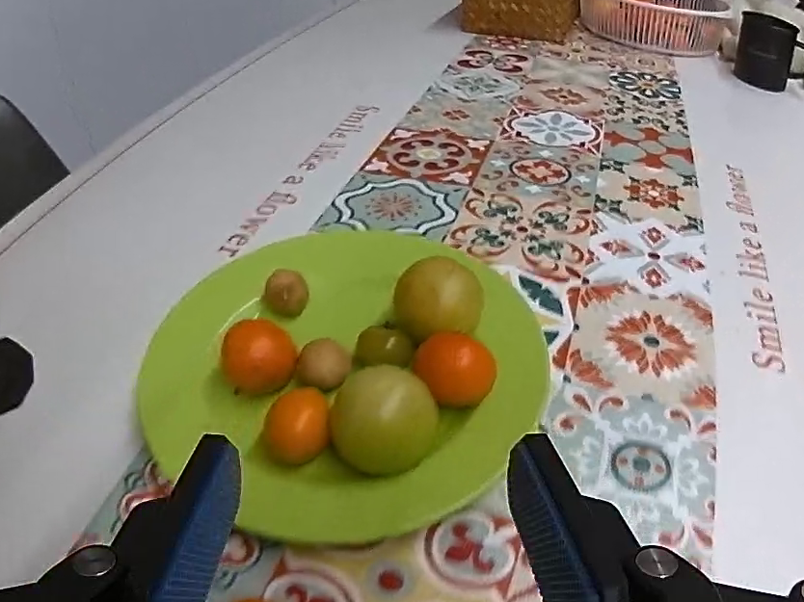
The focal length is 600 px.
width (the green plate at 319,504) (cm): 21.1
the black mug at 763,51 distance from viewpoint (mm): 621
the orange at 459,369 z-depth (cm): 27.4
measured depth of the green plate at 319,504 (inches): 9.7
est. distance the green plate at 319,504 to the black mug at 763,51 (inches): 30.5
